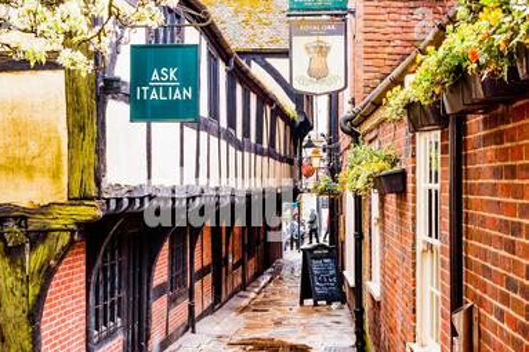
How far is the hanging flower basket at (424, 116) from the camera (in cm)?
507.2
